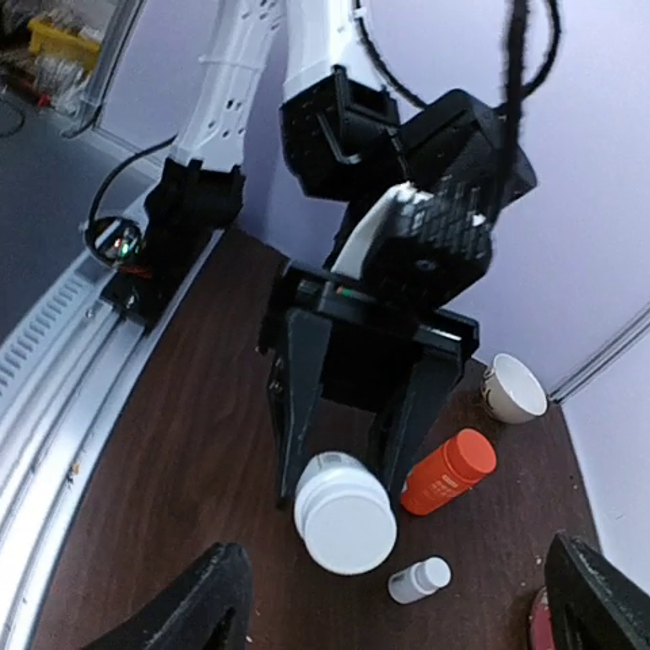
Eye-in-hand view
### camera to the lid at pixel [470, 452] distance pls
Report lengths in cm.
43 cm

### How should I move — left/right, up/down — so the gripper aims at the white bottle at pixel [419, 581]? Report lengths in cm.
right 2 cm and down 27 cm

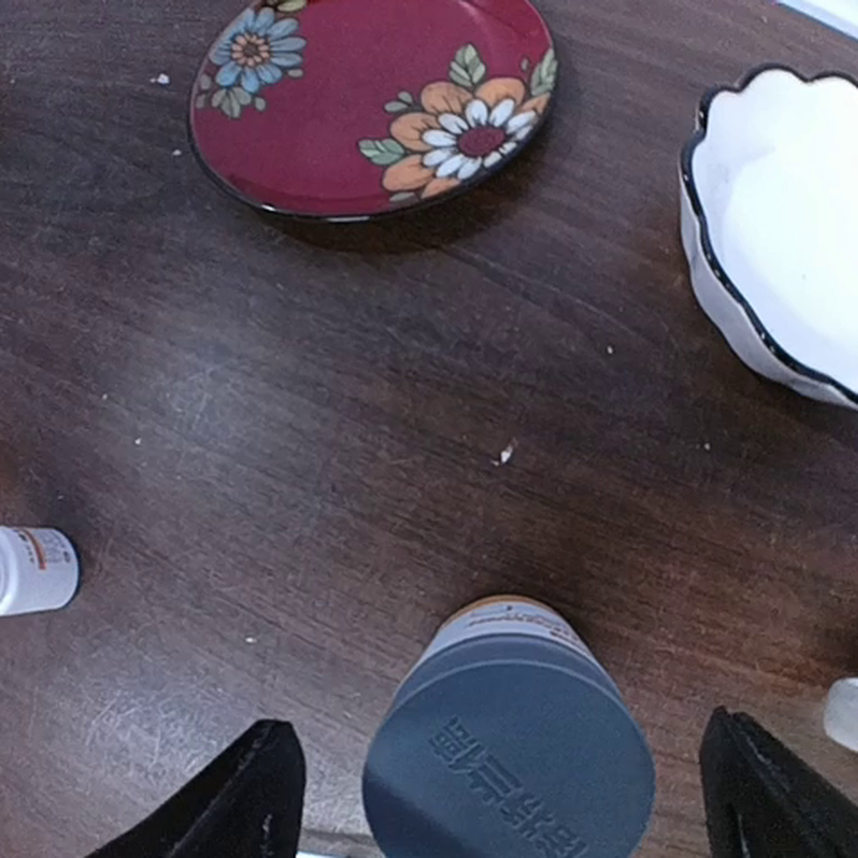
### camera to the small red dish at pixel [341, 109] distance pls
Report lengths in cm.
23 cm

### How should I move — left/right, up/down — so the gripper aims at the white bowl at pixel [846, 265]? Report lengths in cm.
right 14 cm and up 6 cm

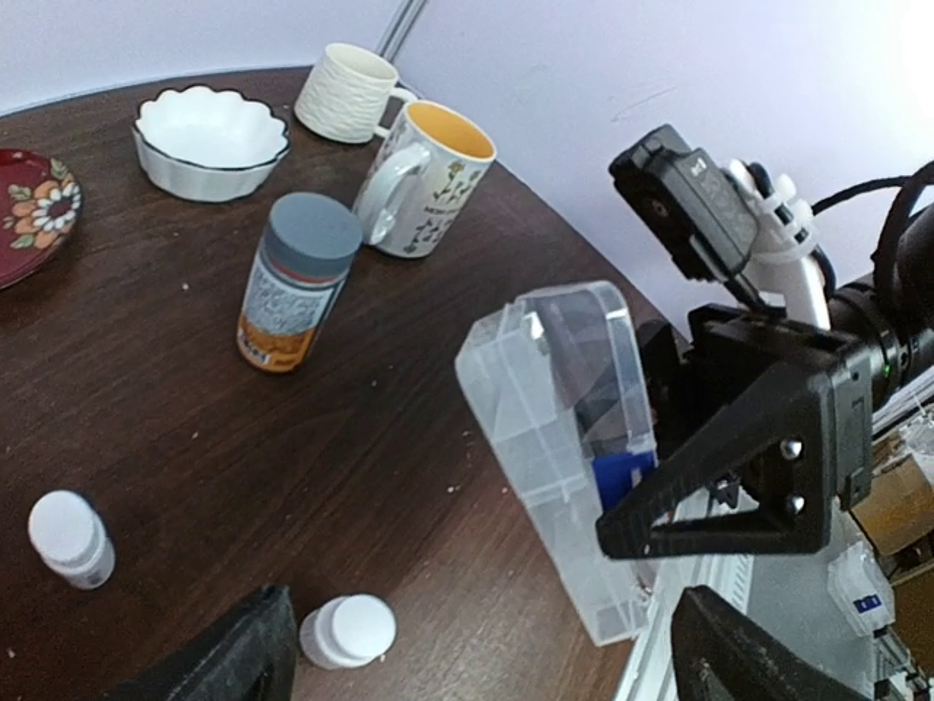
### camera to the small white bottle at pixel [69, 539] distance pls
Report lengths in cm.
14 cm

